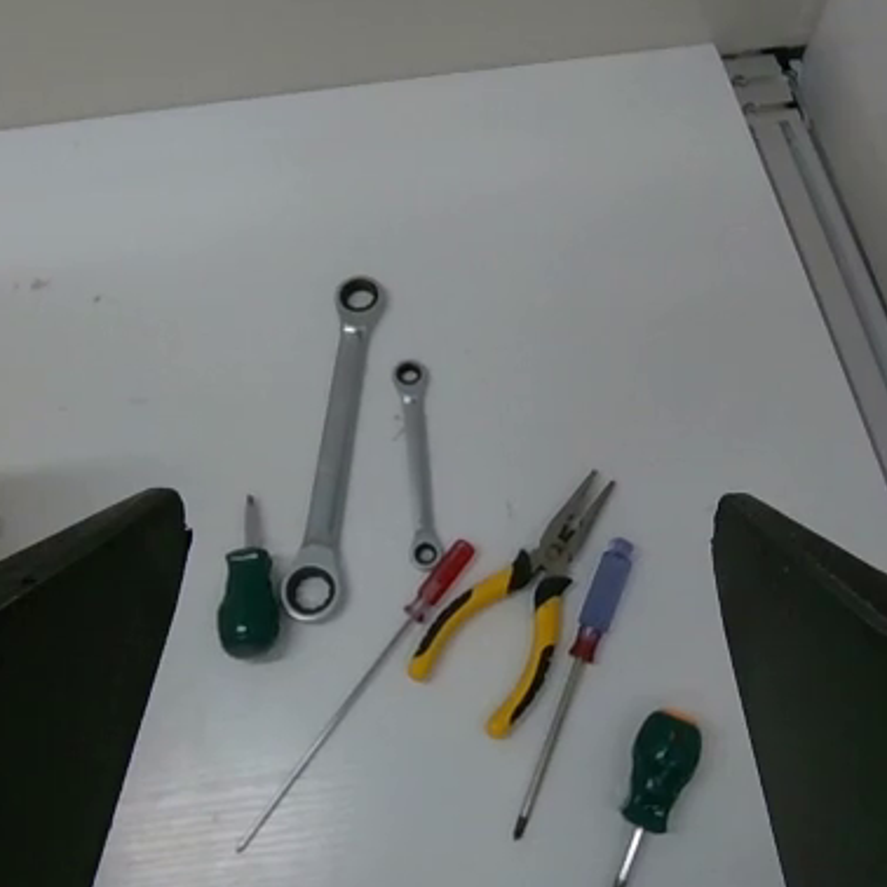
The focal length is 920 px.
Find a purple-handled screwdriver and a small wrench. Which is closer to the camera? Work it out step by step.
Purple-handled screwdriver: at (573, 672), depth ≈ 51.4 cm
Small wrench: at (414, 454), depth ≈ 57.3 cm
Comparison: 51.4 < 57.3
Closer: purple-handled screwdriver
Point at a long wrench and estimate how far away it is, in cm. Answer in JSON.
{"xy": [336, 437], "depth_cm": 57.6}
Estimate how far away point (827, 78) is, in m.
0.722
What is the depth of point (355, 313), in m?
0.613
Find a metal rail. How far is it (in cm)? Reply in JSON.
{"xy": [871, 343], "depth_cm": 62.9}
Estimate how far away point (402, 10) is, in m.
0.653
